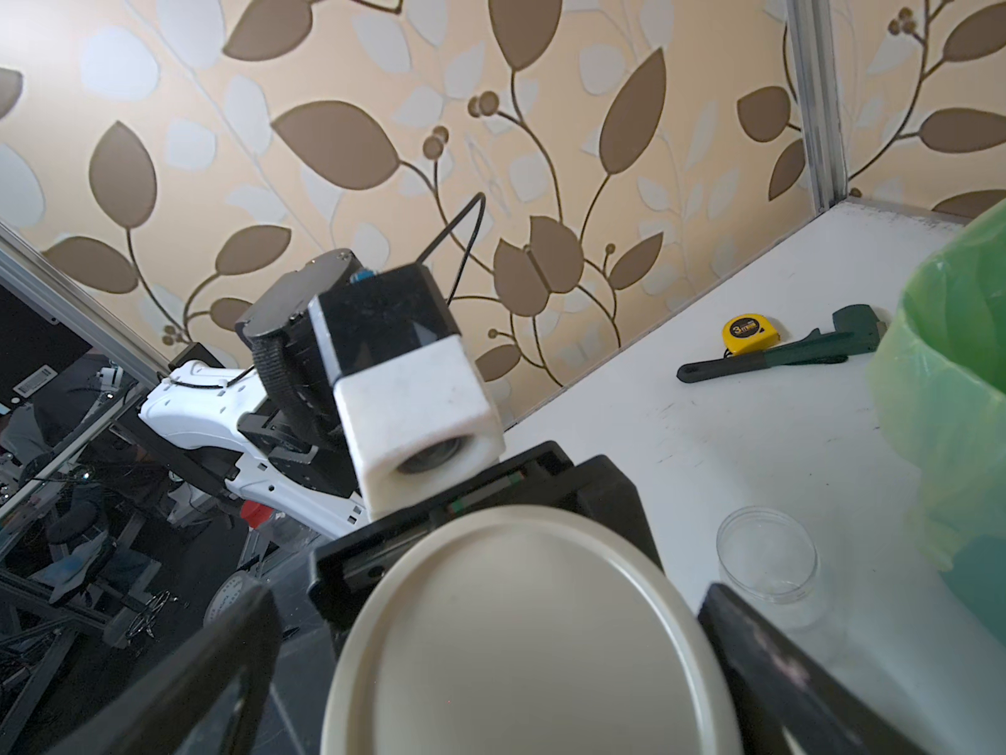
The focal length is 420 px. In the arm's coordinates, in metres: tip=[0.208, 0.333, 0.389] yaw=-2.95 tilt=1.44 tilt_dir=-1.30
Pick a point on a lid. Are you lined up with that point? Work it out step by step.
Lid: at (521, 640)
Spot straight below the gripper: (486, 612)
Gap right in the image ≈ 0.007 m
Gap up in the image ≈ -0.006 m
Image right, in the arm's axes = (cos(yaw), sin(yaw)) = (cos(-2.95), sin(-2.95)) = (-0.982, -0.190)
Image up, in the arm's axes = (-sin(yaw), cos(yaw)) = (0.190, -0.982)
Move = gap right × image right + gap up × image up = 0.007 × (-0.982, -0.190) + (-0.006) × (0.190, -0.982) = (-0.008, 0.005) m
Target = tip + move = (0.208, 0.333) + (-0.008, 0.005) = (0.200, 0.338) m
Distance to move = √((-0.008)² + 0.005²) = 0.009 m
Lined up (within 0.02 m)? 0.009 < 0.02, so yes
